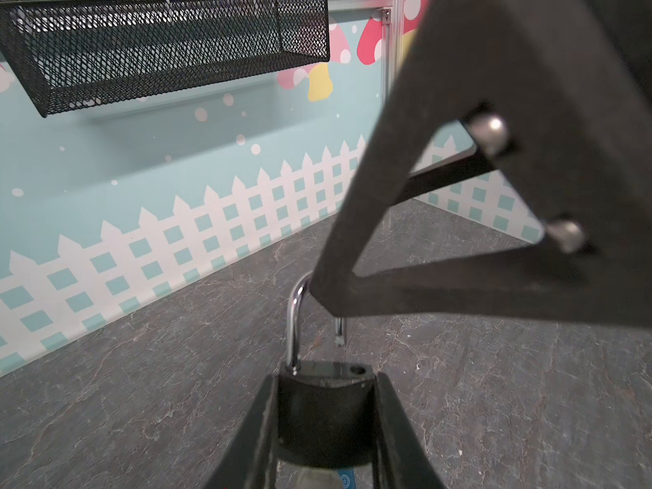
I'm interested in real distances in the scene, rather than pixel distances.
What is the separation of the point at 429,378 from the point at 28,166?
24.83 inches

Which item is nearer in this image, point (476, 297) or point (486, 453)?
point (476, 297)

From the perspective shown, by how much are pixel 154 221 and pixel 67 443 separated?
1.060ft

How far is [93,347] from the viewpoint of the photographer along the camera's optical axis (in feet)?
1.48

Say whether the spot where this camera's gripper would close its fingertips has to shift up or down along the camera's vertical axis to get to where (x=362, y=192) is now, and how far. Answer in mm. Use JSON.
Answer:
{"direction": "up", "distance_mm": 58}

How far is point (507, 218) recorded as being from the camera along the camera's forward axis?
0.62 meters

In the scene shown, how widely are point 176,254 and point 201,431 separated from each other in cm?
33.9

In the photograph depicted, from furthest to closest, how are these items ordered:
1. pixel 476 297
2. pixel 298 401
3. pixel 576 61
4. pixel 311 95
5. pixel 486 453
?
pixel 311 95
pixel 486 453
pixel 298 401
pixel 476 297
pixel 576 61

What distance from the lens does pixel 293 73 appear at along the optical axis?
57.1cm

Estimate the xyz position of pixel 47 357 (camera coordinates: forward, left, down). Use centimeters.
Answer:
(44.6, 45.6, 17.3)

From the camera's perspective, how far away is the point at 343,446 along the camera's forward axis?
0.285 ft

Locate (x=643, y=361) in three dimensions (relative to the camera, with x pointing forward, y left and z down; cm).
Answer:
(35.2, -40.0, 13.7)

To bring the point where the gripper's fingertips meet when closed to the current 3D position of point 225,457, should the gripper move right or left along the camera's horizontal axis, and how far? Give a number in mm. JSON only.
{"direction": "left", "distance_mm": 21}

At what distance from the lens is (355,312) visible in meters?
0.08

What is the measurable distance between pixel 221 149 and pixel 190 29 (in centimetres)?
18.8

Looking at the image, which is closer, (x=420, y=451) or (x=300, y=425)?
(x=420, y=451)

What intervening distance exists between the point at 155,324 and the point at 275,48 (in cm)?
51.7

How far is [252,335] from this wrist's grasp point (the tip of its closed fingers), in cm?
37.6

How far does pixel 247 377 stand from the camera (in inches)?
15.20

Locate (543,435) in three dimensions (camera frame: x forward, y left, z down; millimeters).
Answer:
(302, -234, 192)

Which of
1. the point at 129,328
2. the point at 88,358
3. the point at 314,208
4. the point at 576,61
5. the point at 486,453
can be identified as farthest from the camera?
the point at 314,208

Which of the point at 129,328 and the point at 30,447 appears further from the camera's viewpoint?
the point at 129,328

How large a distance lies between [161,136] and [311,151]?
0.33 meters

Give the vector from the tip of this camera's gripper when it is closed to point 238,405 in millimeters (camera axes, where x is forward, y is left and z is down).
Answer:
(262, 112, 146)

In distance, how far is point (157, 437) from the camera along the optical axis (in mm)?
337

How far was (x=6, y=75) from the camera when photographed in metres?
0.35

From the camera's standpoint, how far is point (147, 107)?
1.470 ft
